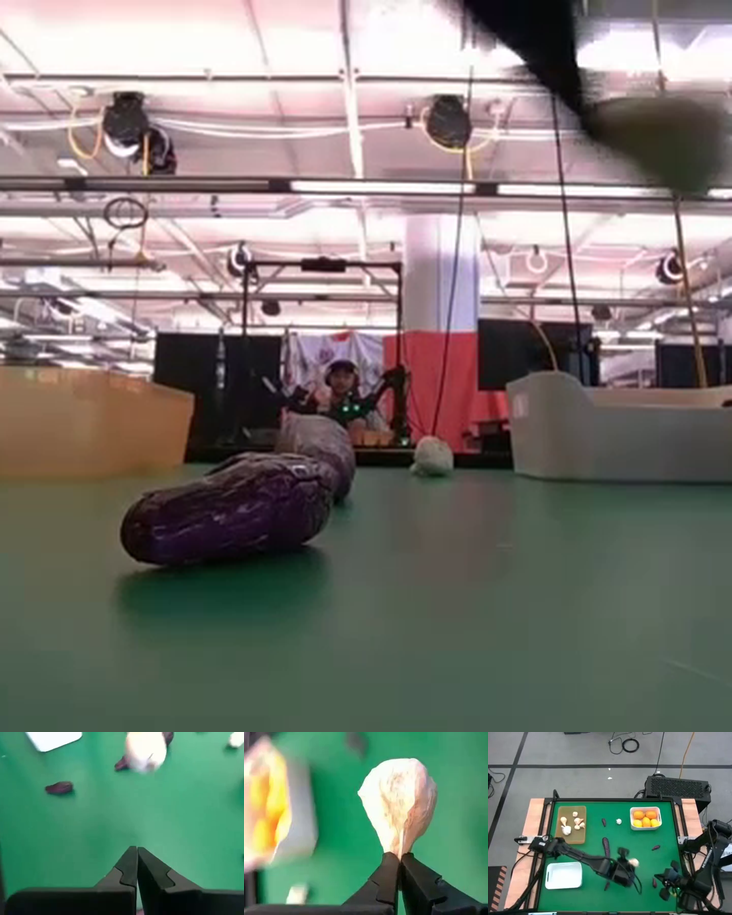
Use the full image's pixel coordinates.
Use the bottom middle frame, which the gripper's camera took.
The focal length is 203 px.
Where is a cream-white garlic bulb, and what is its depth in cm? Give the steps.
Pixel: (399, 797)
Edges: (384, 761), (419, 836)
Size in pixels = √((419 − 384)² + (836 − 761)²) = 83 px
Physical size ≈ 4.6 cm
Depth = focal length × physical size ÷ size in pixels = 203 × 4.6 ÷ 83 = 11.3 cm
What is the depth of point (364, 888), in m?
0.068
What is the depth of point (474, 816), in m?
0.230
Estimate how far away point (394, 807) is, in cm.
10.7
